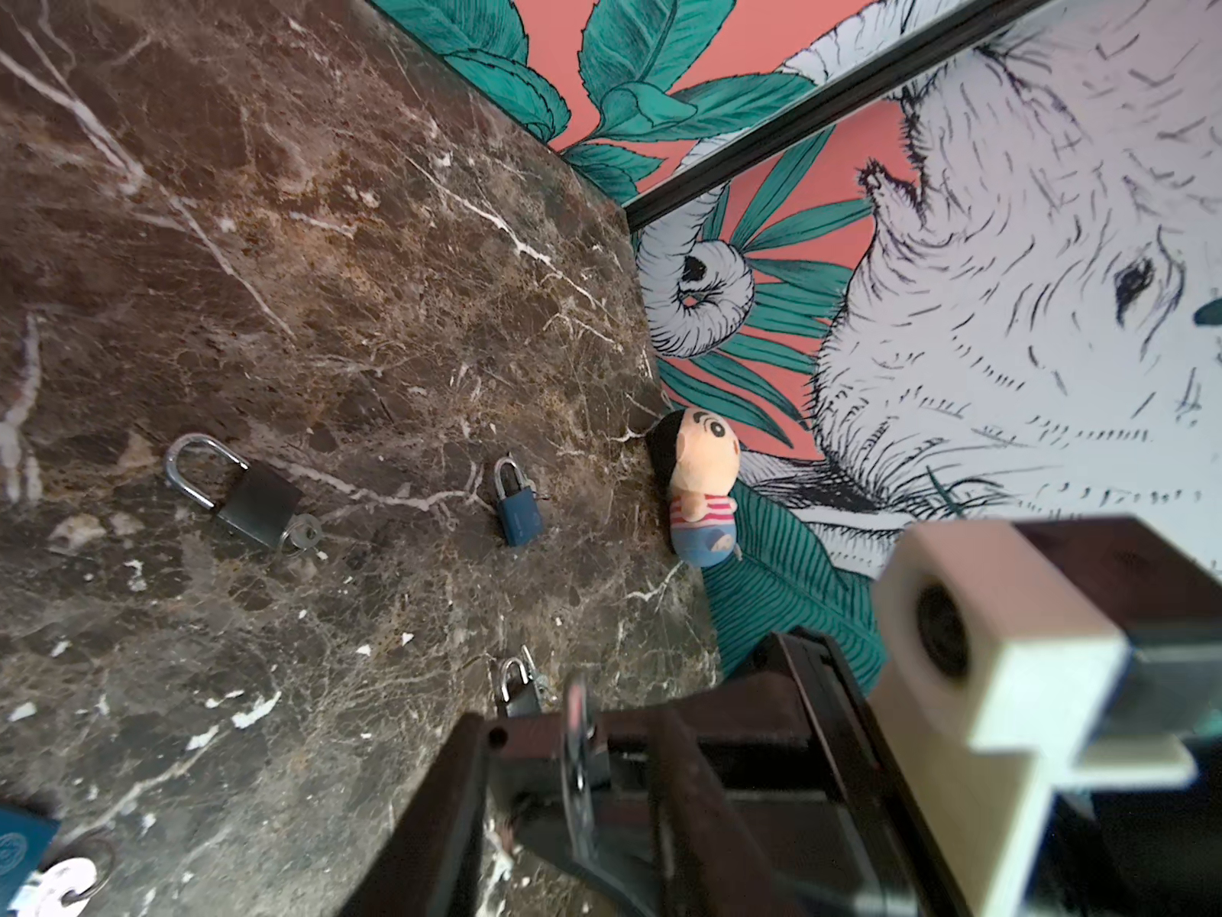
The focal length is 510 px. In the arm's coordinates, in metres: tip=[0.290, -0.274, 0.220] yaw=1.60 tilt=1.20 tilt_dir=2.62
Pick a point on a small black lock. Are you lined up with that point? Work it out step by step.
Small black lock: pixel (257, 510)
Spot straight below the gripper: (136, 730)
Gap right in the picture ≈ 0.018 m
Gap up in the picture ≈ 0.086 m
Picture right, in the arm's axes = (cos(yaw), sin(yaw)) = (cos(1.60), sin(1.60)) = (-0.029, 1.000)
Picture up, in the arm's axes = (-sin(yaw), cos(yaw)) = (-1.000, -0.029)
Move = gap right × picture right + gap up × picture up = 0.018 × (-0.029, 1.000) + 0.086 × (-1.000, -0.029) = (-0.087, 0.016) m
New position = tip + move = (0.290, -0.274) + (-0.087, 0.016) = (0.203, -0.258) m
Distance to move = √((-0.087)² + 0.016²) = 0.088 m
Lined up (within 0.02 m)? 0.088 ≥ 0.02, so no
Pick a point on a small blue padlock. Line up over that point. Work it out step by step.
Small blue padlock: pixel (522, 520)
Spot straight below the gripper: (136, 730)
Gap right in the picture ≈ 0.202 m
Gap up in the picture ≈ 0.127 m
Picture right, in the arm's axes = (cos(yaw), sin(yaw)) = (cos(1.60), sin(1.60)) = (-0.029, 1.000)
Picture up, in the arm's axes = (-sin(yaw), cos(yaw)) = (-1.000, -0.029)
Move = gap right × picture right + gap up × picture up = 0.202 × (-0.029, 1.000) + 0.127 × (-1.000, -0.029) = (-0.133, 0.198) m
New position = tip + move = (0.290, -0.274) + (-0.133, 0.198) = (0.157, -0.076) m
Distance to move = √((-0.133)² + 0.198²) = 0.239 m
Lined up before the move (within 0.02 m)? 0.239 ≥ 0.02, so no
